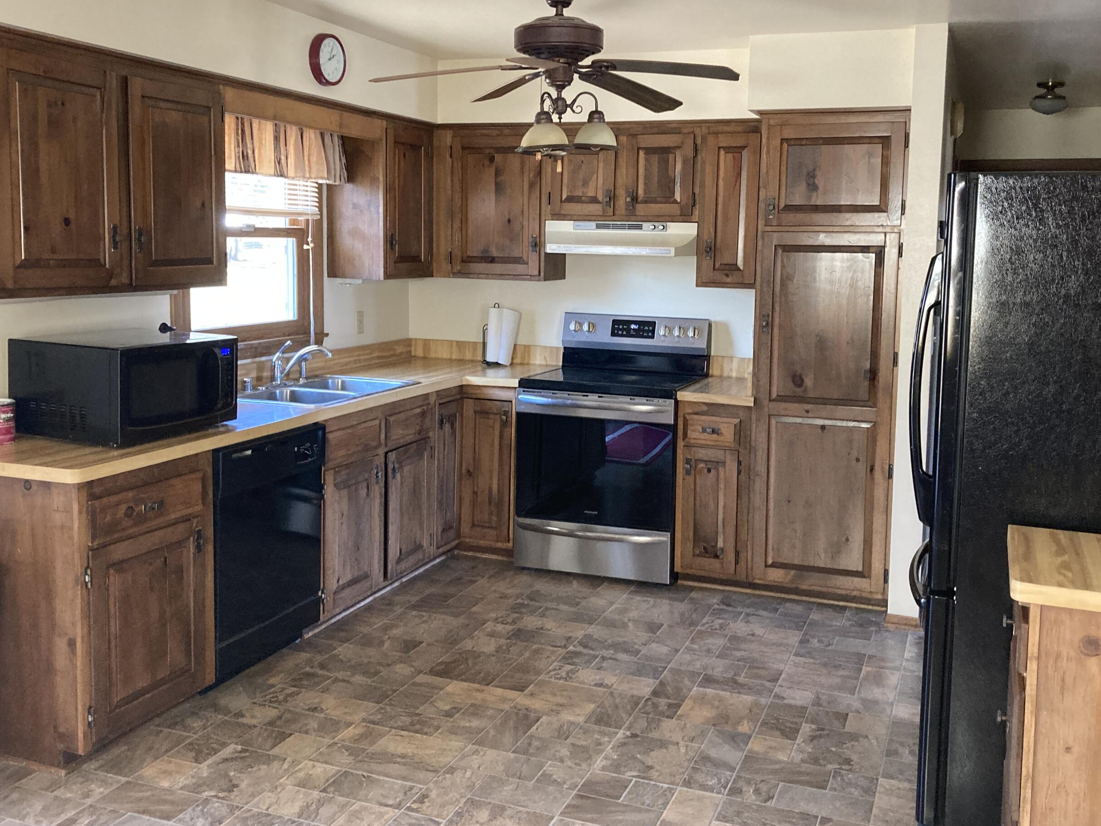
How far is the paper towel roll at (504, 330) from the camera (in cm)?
572.2
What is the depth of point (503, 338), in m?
5.657
